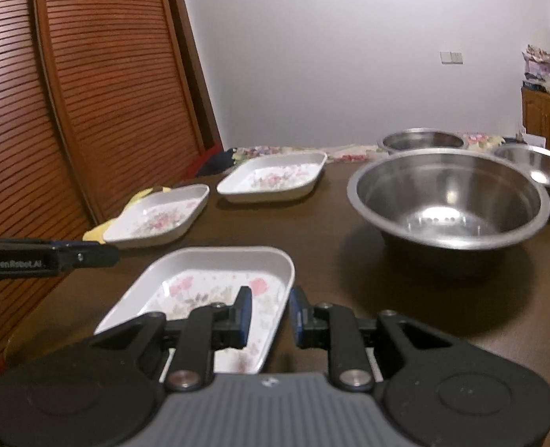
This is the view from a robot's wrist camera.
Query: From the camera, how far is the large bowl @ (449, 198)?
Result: 26.1 centimetres.
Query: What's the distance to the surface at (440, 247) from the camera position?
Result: The surface at (440, 247) sits about 14.9 centimetres away.
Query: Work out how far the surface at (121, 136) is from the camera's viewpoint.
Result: That's 93.9 centimetres.
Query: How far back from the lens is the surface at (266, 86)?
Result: It's about 214.1 centimetres away.
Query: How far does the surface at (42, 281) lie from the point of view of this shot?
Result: Close to 65.5 centimetres.
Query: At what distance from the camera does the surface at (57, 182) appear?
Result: Its depth is about 71.8 centimetres.
